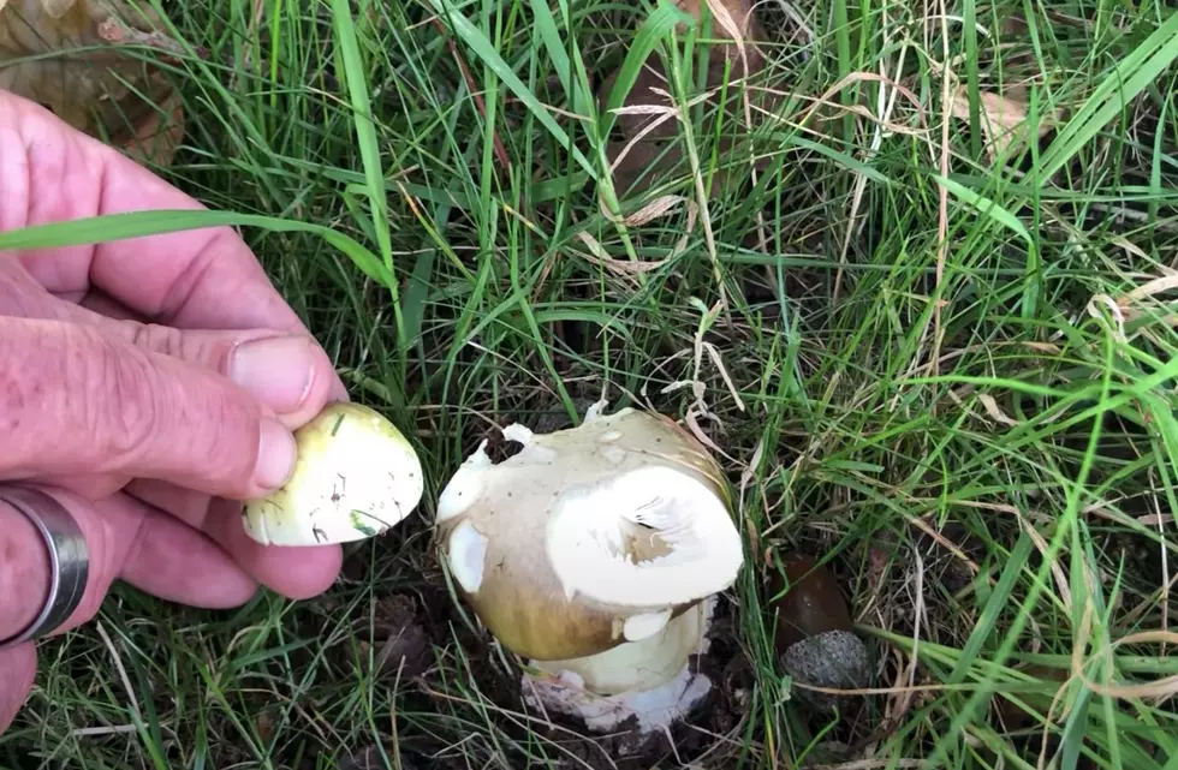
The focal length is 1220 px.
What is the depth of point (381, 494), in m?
0.28
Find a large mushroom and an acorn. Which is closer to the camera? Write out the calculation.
Large mushroom: pixel (595, 561), depth: about 27.3 cm
Acorn: pixel (816, 633), depth: about 32.4 cm
Comparison: 27.3 < 32.4
Answer: large mushroom
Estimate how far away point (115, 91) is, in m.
0.36
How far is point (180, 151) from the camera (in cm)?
36.5
